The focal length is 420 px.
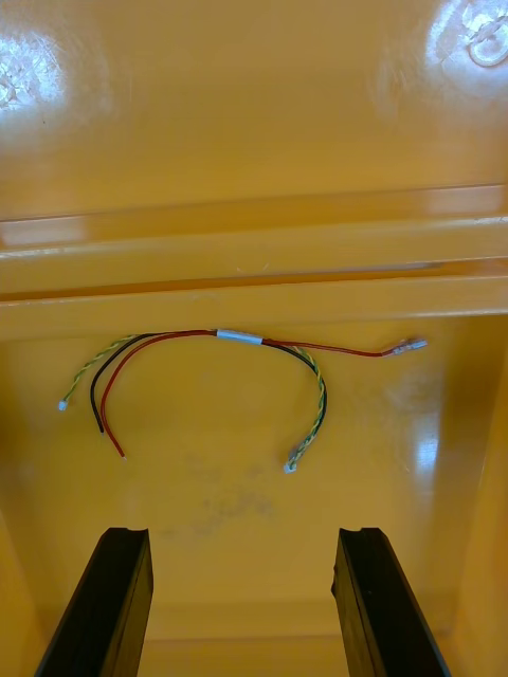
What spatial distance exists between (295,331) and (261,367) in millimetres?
27

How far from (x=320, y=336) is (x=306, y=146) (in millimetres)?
91

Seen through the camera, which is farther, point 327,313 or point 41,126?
point 41,126

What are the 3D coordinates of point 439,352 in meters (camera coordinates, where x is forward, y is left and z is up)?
(0.221, -0.103, -0.008)

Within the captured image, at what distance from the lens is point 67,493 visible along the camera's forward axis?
25.6cm

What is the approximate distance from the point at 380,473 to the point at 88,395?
17.6 centimetres

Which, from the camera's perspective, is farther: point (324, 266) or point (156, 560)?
point (156, 560)

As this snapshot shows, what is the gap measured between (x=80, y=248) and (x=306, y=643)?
1.051 ft

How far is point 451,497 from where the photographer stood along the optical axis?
0.26 meters

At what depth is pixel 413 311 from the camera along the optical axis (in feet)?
0.47

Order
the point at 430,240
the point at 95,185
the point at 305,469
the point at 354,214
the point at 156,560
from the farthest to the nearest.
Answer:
the point at 156,560
the point at 305,469
the point at 95,185
the point at 354,214
the point at 430,240

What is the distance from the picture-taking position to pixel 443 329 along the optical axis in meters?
0.22

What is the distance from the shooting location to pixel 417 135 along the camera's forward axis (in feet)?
0.60

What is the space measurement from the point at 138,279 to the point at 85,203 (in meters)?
0.08

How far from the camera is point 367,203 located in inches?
7.19

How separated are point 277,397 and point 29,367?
135 millimetres

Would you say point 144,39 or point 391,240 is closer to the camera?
point 391,240

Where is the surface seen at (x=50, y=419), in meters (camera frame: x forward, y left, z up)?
(0.235, 0.110, -0.046)

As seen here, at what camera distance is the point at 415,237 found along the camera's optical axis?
5.30 inches

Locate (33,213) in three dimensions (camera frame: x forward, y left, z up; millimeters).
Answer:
(194, 99, 58)

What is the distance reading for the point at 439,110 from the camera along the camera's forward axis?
17.8 centimetres

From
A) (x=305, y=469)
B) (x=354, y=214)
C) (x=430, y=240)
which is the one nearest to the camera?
(x=430, y=240)

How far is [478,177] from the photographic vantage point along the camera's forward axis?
189 mm
